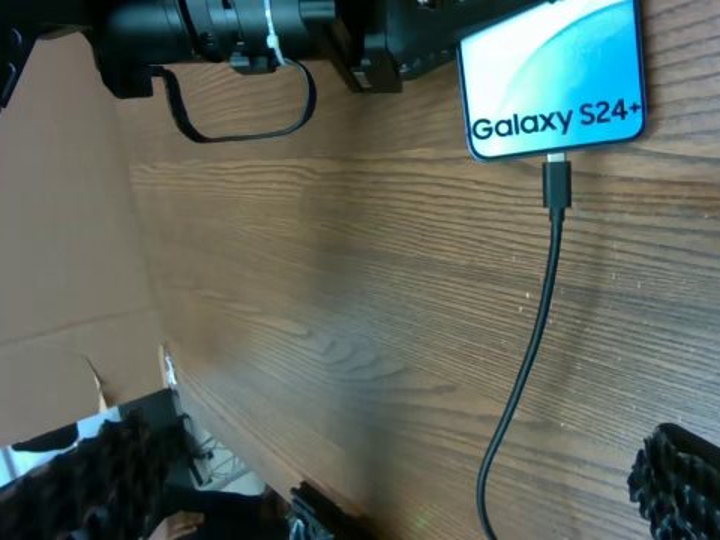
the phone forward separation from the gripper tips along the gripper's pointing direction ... 14.9 centimeters.
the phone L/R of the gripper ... Right.
